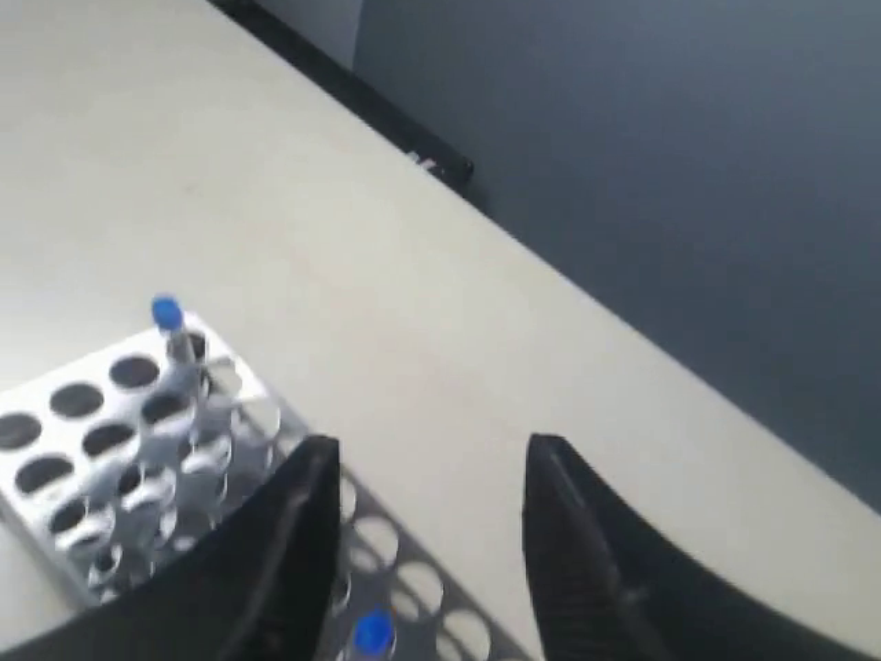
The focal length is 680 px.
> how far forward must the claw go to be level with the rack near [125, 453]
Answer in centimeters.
The rack near [125, 453]: 14.6 centimetres.
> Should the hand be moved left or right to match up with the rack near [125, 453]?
Hmm, left.
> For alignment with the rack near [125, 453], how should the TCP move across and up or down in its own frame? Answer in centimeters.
Move the gripper 12.9 centimetres left and 8.7 centimetres down.
